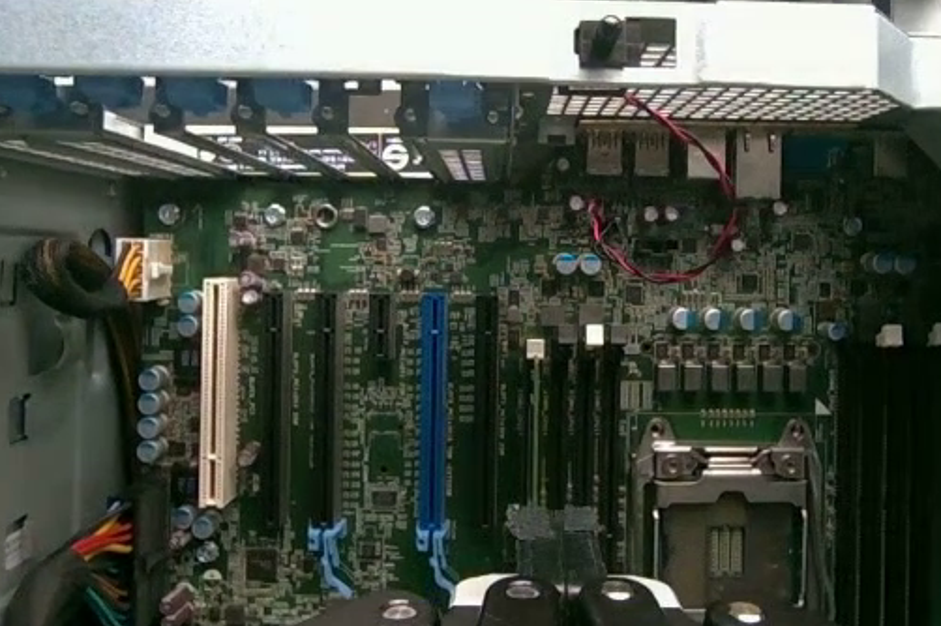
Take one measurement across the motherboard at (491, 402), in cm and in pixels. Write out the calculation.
Real size ≈ 27.3 cm
Endpoints: (143, 427), (838, 379)
Size in the image = √((838 - 143)² + (427 - 379)²) = 697 px
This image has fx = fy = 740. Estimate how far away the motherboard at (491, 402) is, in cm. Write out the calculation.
Distance = focal length × real size / size in the image = 740 × 27.3 / 697 = 29.0 cm
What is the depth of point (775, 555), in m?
0.291
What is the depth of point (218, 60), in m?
0.141
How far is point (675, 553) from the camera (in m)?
0.289
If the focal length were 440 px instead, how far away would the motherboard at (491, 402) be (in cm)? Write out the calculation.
Distance = focal length × real size / size in the image = 440 × 27.3 / 697 = 17.2 cm
